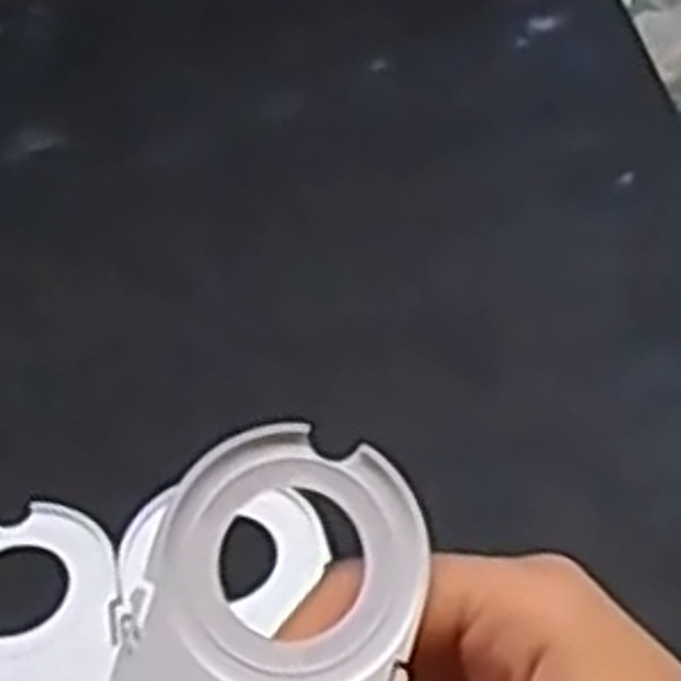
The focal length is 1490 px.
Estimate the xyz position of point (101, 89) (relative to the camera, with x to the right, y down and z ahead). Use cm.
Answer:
(-8.3, -8.7, 52.0)

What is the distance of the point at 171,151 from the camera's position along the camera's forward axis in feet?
1.634

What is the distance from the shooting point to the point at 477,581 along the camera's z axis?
0.975 ft

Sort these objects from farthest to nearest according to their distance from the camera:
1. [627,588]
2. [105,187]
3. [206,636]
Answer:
[105,187] → [627,588] → [206,636]

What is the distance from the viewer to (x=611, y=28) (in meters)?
0.528

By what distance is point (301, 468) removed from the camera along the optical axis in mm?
292

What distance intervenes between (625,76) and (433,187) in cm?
8.6

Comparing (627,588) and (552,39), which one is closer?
(627,588)

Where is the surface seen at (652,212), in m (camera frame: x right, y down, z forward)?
(0.097, -0.040, 0.463)

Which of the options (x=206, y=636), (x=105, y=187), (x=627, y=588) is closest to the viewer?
(x=206, y=636)

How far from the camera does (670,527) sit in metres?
0.392

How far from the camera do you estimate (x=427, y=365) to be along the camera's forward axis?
42.9 centimetres

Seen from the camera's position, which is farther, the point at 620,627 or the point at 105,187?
the point at 105,187

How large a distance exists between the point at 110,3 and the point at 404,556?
327 mm

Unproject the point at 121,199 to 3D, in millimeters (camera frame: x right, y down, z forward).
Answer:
(-70, -45, 479)

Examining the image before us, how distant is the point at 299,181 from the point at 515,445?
12.2 cm

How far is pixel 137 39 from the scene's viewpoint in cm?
53.9

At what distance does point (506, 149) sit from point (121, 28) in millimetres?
154

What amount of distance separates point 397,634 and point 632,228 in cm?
20.5

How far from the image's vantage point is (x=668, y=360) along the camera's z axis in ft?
1.400

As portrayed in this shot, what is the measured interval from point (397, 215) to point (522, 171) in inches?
1.77

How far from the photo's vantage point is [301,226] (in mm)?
463
